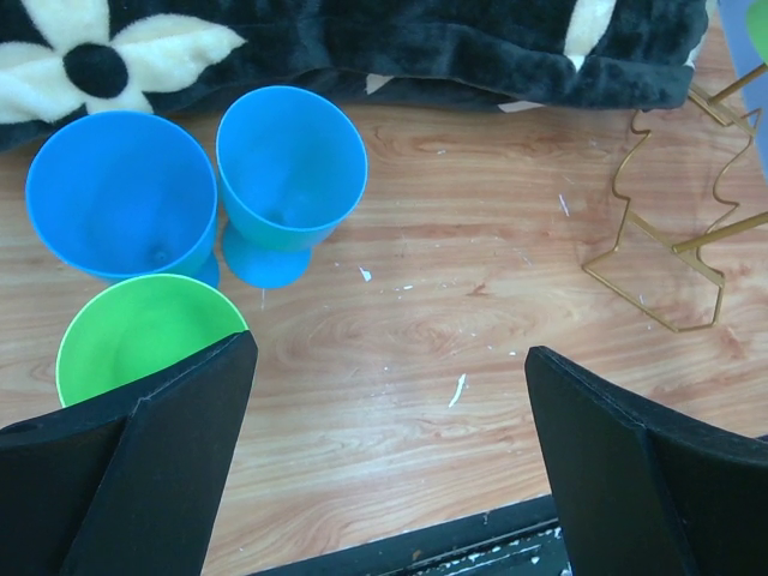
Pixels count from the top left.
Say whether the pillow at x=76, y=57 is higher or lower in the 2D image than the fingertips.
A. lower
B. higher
B
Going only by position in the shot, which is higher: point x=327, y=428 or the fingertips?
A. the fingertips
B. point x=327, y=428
A
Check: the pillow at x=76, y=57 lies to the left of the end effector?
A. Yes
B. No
A
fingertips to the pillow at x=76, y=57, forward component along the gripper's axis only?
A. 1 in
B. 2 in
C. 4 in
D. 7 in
D
